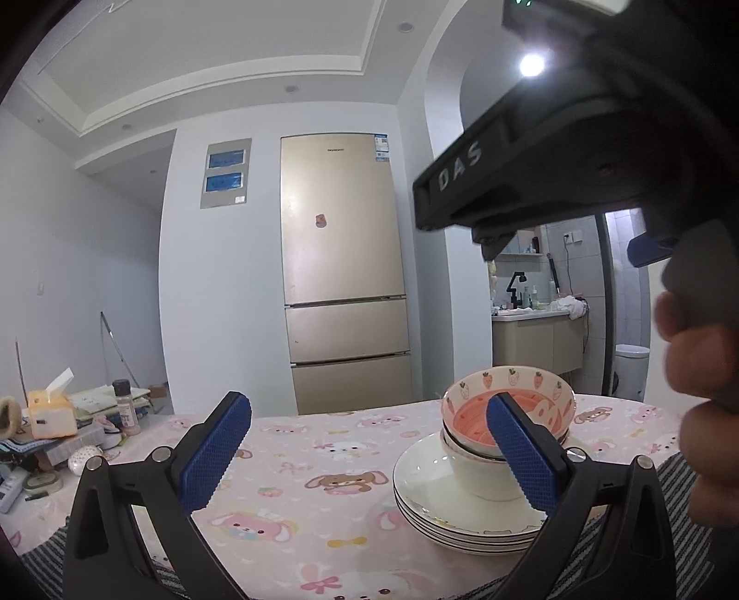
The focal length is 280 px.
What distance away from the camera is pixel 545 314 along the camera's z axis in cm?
144.6

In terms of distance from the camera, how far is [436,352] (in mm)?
1569

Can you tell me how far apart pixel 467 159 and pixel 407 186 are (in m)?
1.899

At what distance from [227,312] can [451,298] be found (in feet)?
4.217

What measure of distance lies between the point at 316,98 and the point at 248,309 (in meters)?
1.571

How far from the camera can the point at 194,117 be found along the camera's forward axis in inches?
57.60

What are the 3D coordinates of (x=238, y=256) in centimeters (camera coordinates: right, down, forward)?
(-80.1, -33.4, 157.9)

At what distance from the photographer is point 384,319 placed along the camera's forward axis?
121.3 centimetres

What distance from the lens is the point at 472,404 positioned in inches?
10.31

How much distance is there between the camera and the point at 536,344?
1.442 metres

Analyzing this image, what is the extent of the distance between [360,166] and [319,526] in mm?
1317

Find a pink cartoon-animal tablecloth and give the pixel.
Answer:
(323, 461)

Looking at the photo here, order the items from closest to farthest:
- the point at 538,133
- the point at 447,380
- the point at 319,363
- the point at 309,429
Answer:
the point at 538,133 < the point at 309,429 < the point at 319,363 < the point at 447,380

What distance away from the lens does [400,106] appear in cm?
168.2

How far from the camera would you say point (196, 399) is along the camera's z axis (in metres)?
1.537

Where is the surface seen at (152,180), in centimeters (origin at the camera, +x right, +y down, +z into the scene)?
(-230.4, -139.4, 210.4)

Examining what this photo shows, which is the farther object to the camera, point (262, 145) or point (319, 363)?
point (262, 145)

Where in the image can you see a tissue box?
(50, 413)

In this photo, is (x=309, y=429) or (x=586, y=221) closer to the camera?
(x=309, y=429)

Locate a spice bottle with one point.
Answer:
(124, 406)
